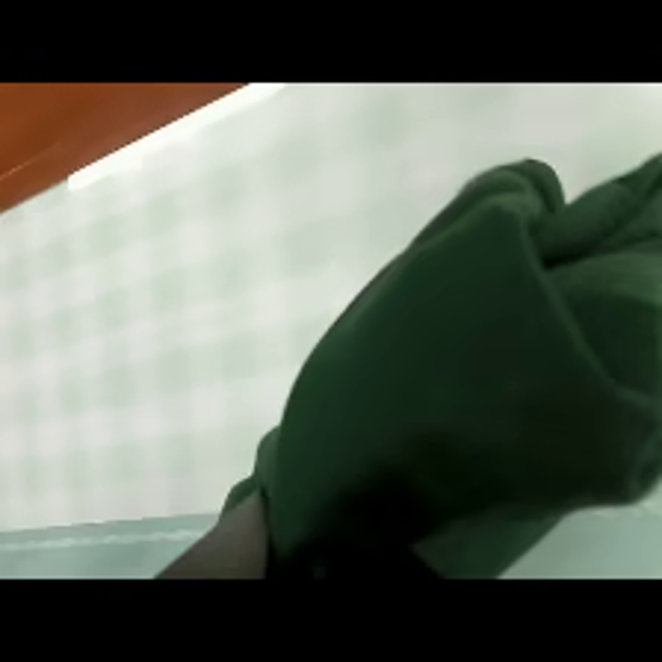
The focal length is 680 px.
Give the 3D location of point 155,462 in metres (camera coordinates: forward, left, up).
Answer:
(0.676, 0.132, -0.095)

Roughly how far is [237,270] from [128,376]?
174 mm

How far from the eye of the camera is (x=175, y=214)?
2.138 feet

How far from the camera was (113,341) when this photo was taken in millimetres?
706

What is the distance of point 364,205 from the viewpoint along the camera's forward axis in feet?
1.774

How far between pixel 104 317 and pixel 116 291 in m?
0.033

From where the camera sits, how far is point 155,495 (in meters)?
0.677

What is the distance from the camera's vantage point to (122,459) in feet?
2.306

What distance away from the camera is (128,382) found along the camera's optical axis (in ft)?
2.282

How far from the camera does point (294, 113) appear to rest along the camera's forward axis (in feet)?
1.878

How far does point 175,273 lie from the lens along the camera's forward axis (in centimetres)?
65.5

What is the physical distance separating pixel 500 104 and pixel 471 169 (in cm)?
4.7

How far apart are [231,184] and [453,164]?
0.679 feet

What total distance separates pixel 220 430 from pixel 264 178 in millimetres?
231

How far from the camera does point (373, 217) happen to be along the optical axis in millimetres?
537

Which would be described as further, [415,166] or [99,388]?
[99,388]

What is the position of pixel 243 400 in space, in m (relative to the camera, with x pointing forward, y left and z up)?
(0.615, 0.040, -0.030)

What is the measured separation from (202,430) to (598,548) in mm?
350

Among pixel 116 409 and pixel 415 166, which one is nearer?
pixel 415 166

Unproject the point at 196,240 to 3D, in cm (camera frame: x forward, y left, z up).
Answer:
(63.9, 8.6, 12.0)

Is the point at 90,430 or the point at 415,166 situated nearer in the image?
the point at 415,166
